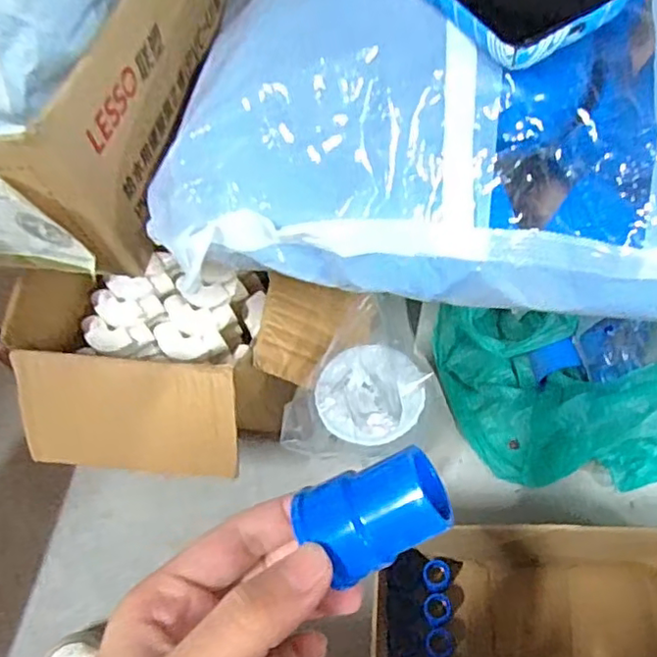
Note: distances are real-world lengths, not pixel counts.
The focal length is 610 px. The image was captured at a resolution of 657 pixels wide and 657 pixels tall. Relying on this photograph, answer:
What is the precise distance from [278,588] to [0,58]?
0.907 feet

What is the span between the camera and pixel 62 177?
0.329 metres

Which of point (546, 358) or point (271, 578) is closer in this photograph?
point (271, 578)

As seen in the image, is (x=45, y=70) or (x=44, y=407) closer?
(x=45, y=70)

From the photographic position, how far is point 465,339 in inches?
27.11

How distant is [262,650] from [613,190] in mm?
268

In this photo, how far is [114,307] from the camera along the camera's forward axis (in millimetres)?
708

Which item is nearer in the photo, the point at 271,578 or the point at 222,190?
the point at 271,578

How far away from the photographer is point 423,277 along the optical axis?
334mm

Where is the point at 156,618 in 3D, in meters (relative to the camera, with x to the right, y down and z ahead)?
(-0.049, 0.084, 0.171)

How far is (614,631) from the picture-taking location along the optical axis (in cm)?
51.7

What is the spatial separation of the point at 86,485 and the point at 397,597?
0.360 m

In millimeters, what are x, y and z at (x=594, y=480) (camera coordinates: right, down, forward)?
(297, 167, 619)

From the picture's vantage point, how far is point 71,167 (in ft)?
1.087

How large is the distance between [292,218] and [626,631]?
0.499 m

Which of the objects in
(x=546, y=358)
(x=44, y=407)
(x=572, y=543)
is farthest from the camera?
(x=546, y=358)

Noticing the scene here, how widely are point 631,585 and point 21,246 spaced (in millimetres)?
571

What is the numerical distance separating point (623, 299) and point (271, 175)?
0.189 metres

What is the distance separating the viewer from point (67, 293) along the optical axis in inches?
27.98

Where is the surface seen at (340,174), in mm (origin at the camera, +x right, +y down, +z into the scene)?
(10, -70, 322)

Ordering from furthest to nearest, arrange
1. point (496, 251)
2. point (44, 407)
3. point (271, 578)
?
point (44, 407) → point (496, 251) → point (271, 578)

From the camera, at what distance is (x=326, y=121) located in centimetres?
32.3

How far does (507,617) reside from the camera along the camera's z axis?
21.73 inches
